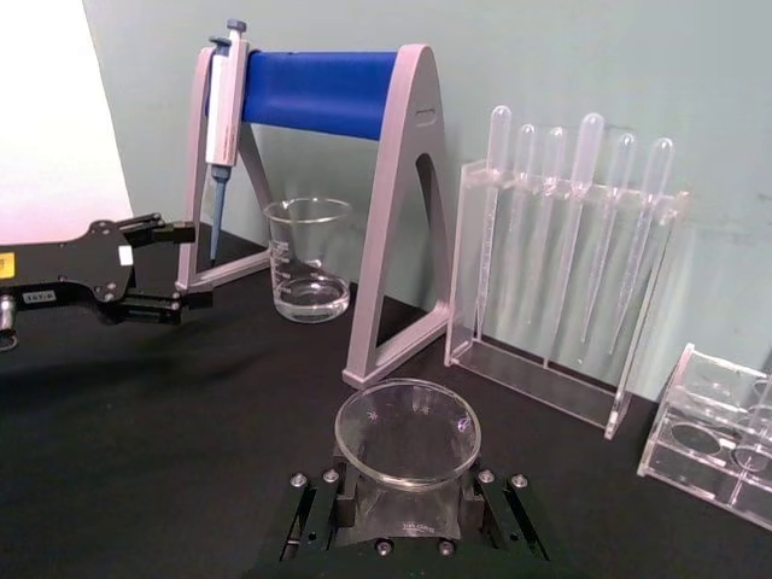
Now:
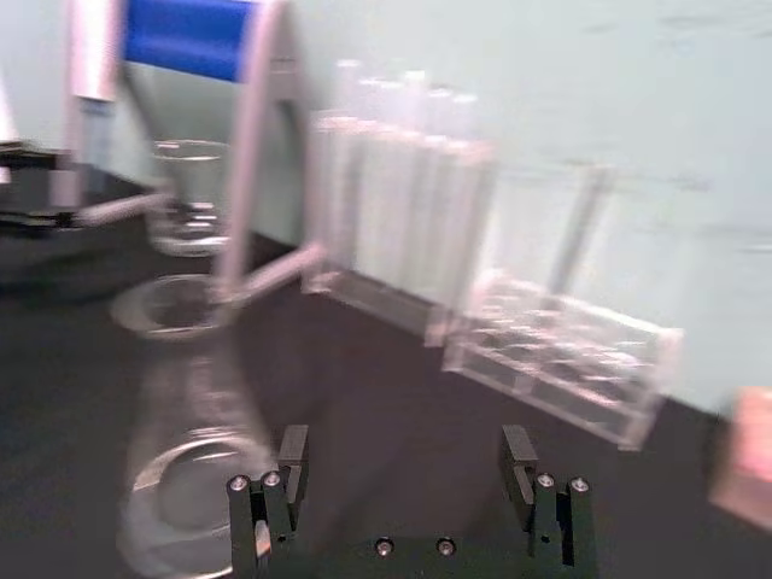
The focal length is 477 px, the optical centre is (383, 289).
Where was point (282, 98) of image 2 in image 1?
[422, 152]
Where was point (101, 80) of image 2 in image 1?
[226, 145]
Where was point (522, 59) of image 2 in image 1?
[734, 90]
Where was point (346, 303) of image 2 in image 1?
[492, 380]
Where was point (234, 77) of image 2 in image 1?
[372, 135]
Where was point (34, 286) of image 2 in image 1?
[160, 362]
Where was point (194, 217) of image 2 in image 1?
[316, 282]
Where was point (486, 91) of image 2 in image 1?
[677, 131]
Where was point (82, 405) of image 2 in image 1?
[221, 518]
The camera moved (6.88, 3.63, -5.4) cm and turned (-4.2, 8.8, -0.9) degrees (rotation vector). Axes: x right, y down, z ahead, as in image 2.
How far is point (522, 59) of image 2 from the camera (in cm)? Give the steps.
Match in image 1: (734, 90)
Lens distortion: small
With the camera's turn undone = (734, 90) rotated by (4.2, -8.8, 0.9) degrees = (644, 73)
Parallax in x = 644 - 522 = 122 px
Pixels from centre = 644 - 383 = 261 px
Depth = (focal length * move right - pixels from centre * move ahead) / parallax = (477 * 6.88 - 261 * (-5.4)) / 122 = (3281.76 - (-1409.4)) / 122 = 4691.16 / 122 = 38.5 cm
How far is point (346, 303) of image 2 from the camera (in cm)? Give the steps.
Match in image 1: (492, 380)
Lens distortion: small
With the camera's turn undone = (492, 380) rotated by (4.2, -8.8, 0.9) degrees = (415, 344)
Parallax in x = 415 - 346 = 69 px
Pixels from centre = 415 - 383 = 32 px
Depth = (focal length * move right - pixels from centre * move ahead) / parallax = (477 * 6.88 - 32 * (-5.4)) / 69 = (3281.76 - (-172.8)) / 69 = 3454.56 / 69 = 50.1 cm
